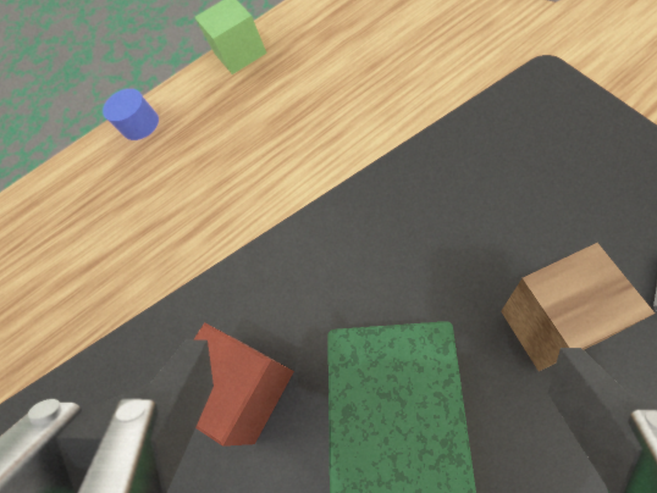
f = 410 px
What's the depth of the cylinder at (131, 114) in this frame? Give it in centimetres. 29.8
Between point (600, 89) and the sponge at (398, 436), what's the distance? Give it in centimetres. 24.1
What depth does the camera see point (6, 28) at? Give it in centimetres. 220.9
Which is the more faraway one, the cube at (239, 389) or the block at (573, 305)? cube
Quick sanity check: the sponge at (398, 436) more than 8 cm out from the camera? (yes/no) Yes.
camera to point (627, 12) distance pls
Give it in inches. 10.8
